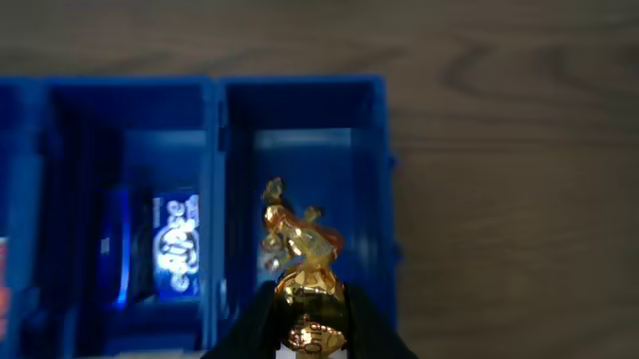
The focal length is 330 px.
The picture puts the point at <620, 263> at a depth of 277 mm.
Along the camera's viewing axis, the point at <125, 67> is 280 mm out.
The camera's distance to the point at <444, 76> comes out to 296 mm.
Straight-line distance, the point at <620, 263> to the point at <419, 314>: 181 mm.
